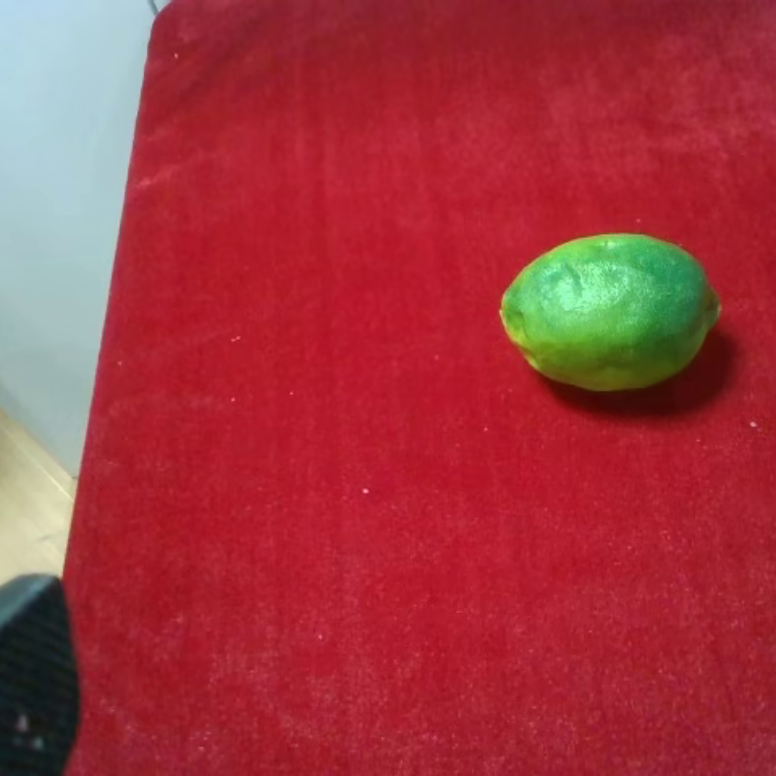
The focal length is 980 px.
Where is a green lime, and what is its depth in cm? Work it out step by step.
Pixel: (611, 311)
Edges: (524, 356), (700, 268)
Apparent span = √((700 - 524)² + (356 - 268)²) = 197 px
True span ≈ 7.8 cm
Depth = focal length · true span / apparent span = 980 · 7.8 / 197 = 38.8 cm
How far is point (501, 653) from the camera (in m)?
0.369
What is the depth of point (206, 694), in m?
0.374
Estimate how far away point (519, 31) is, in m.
0.594
